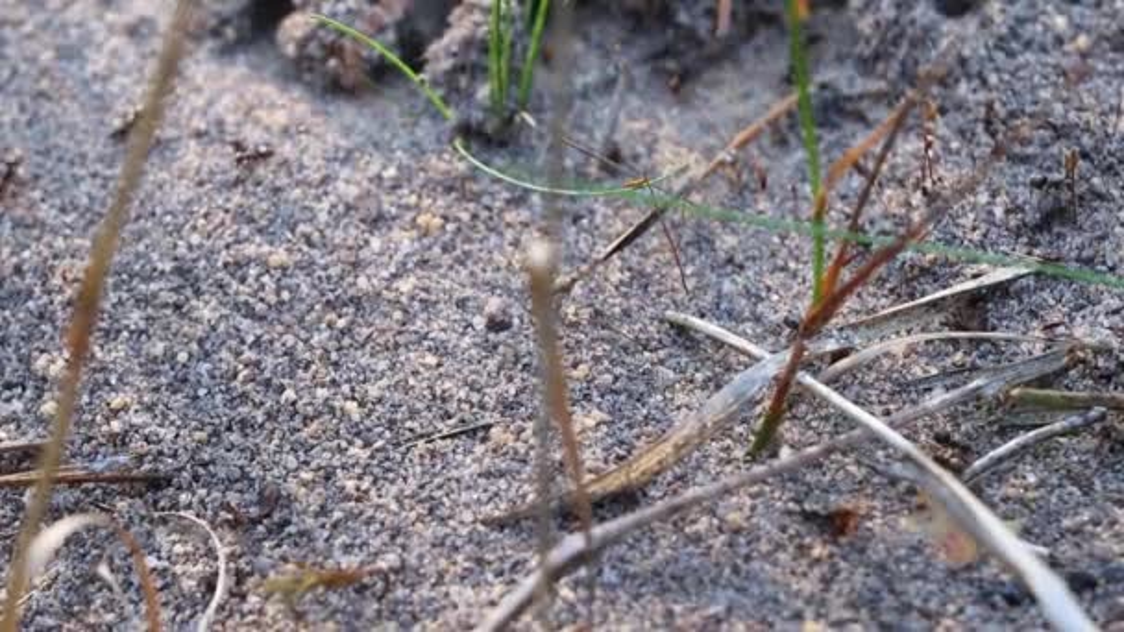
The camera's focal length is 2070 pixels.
camera to the green grass blade at pixel (544, 187) distance pls
Answer in centimetres. 38.0
Straight-line distance, the green grass blade at pixel (544, 187) to the thin brown root at pixel (557, 376)? Answer in centimetres. 11.6
Which one is more in the foreground, the dry twig at pixel (1030, 442) or the thin brown root at pixel (557, 376)? thin brown root
whats closer to the camera the curved dry stem at pixel (910, 342) or the surface at (324, 141) curved dry stem at pixel (910, 342)
Looking at this photo, what's the depth of the surface at (69, 191)? Answer in centimetres. 39.9
